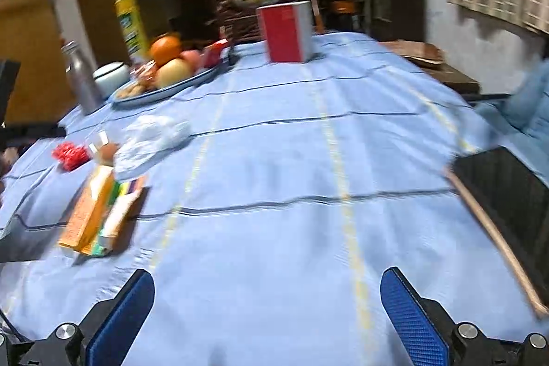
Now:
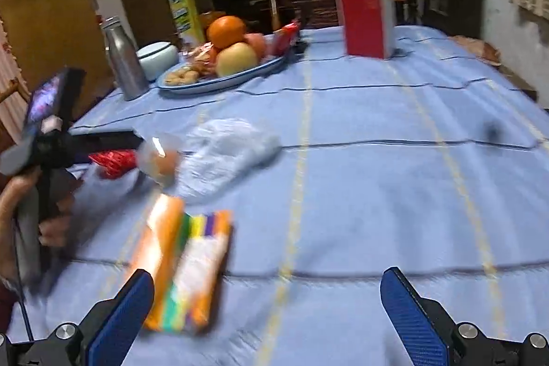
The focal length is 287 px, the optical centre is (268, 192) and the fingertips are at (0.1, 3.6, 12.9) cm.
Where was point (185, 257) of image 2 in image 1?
[112, 209]
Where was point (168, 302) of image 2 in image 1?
[98, 238]
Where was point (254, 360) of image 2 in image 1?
[148, 264]
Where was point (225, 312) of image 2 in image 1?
[134, 239]
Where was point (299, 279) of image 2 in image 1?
[186, 213]
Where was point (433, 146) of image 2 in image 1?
[317, 120]
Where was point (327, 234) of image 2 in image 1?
[213, 185]
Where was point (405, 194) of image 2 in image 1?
[282, 154]
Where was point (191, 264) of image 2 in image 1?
[115, 211]
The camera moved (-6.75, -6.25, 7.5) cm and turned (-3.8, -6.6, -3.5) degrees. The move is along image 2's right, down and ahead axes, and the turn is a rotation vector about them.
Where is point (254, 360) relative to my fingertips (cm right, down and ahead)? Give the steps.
Same point in image 1: (148, 264)
Lens distortion: too large to triangulate
Estimated depth ≈ 15.4 cm
Right of the camera ≈ -0.9 cm
Down from the camera ≈ 10.3 cm
Offset = (right, down, depth) - fingertips = (-0.9, 10.3, 15.4) - (0.1, 3.6, 12.9) = (-1.0, 6.7, 2.5) cm
Between the fingers? no
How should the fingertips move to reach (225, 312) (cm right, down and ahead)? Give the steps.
Same point in image 1: (134, 239)
Lens distortion: significant, but it mostly cancels in the depth
Without the rotation = (134, 239) rotated by (3.8, 6.6, 3.5) degrees = (171, 211)
Disparity in y = 211 - 312 = -101 px
Pixels from centre = 211 - 192 = 19 px
Depth = (focal length · move down - pixels from centre · move ahead) / disparity = (287 · (-6.25) - 19 · 7.5) / (-101) = (-1793.75 - 142.5) / (-101) = -1936.25 / (-101) = 19.2 cm
Right of the camera ≈ -3.1 cm
Down from the camera ≈ 8.6 cm
Offset = (right, down, depth) - fingertips = (-3.1, 8.6, 19.2) - (0.1, 3.6, 12.9) = (-3.2, 5.0, 6.3) cm
Between the fingers? no
